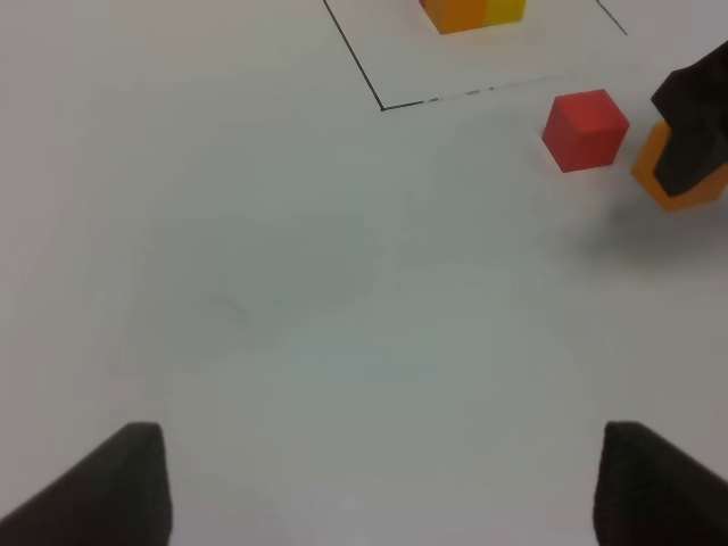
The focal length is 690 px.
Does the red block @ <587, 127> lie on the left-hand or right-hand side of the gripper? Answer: Right.
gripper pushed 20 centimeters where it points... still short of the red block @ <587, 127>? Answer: Yes.
